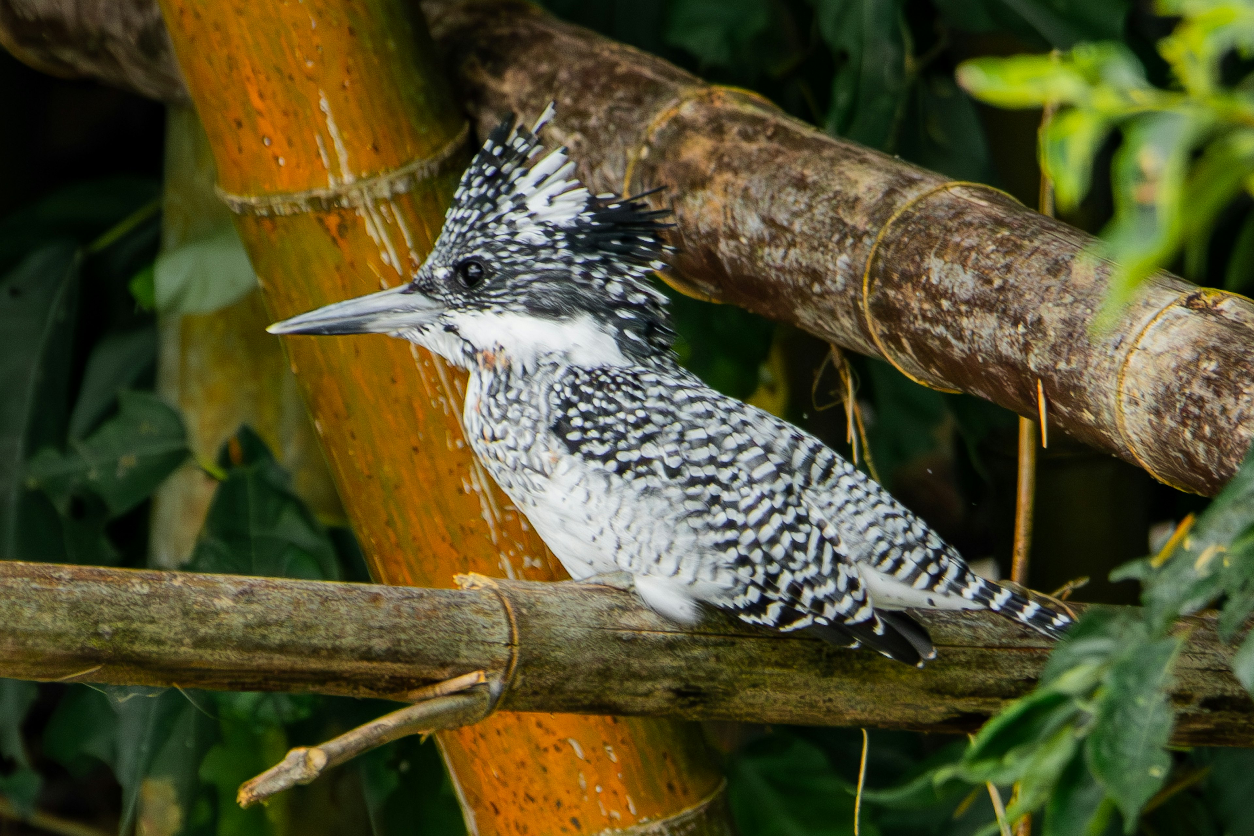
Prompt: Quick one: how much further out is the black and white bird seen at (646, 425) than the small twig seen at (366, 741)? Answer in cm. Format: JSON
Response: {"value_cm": 16.5}

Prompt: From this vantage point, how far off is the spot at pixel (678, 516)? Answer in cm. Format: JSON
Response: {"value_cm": 84.3}

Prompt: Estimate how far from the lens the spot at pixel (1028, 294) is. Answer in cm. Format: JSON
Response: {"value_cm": 82.5}

